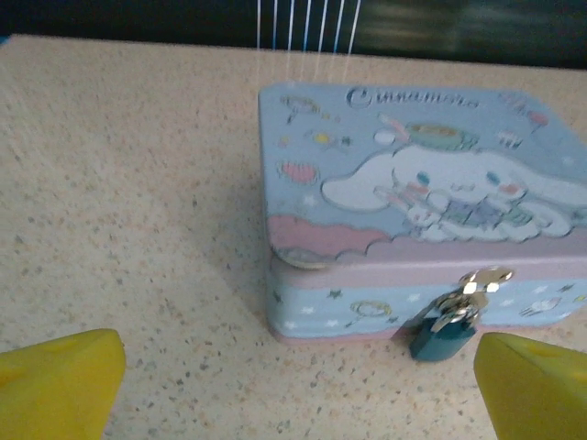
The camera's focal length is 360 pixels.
In the picture from the camera on the wrist, what's the up/down difference between the tin box located at (404, 183) and the gripper's direction line (mm)? Return JSON. Use signs: + is up.
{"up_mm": 15}
How much do the fingers need to go left or right to get in line with the tin box located at (404, 183) (mm)? Return JSON. Count right as positive.
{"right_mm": 46}
How far would my fingertips travel in a straight line to get to the clasp located at (481, 280) (mm)? Return JSON.
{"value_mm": 90}
The padlock located at (440, 336), left of the hand or right of it? Return JSON.
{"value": "right"}
